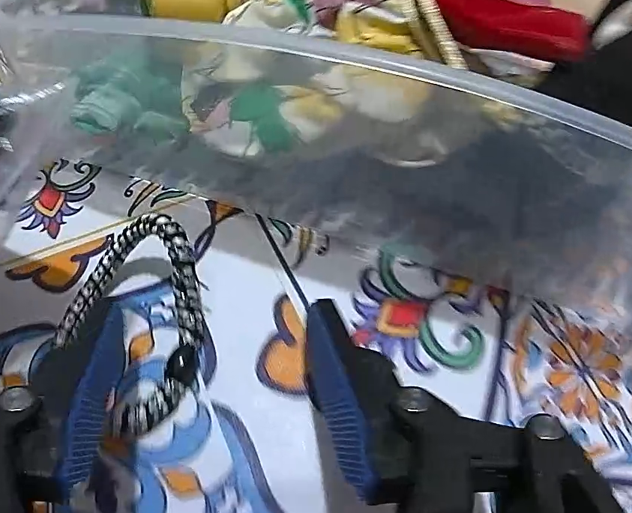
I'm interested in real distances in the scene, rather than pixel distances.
The straight-line distance between point [332, 460] and point [223, 102] is 10.2 centimetres.
Comparing how far point [332, 460] and point [151, 174] are from the camera, the farther is point [151, 174].
The 3D distance between point [199, 327] and point [151, 174] comes to 6.6 centimetres.
The camera's distance to point [231, 427] comes out to 12.1 centimetres.
The depth of point [199, 327] is 13.6 centimetres.
Point [296, 214] lies at roughly 15.6 centimetres from the camera.
Between point [330, 237] and point [223, 102], the lens is nearest to point [223, 102].
The straight-line distance between point [296, 214] and point [231, 427] is 7.3 centimetres.
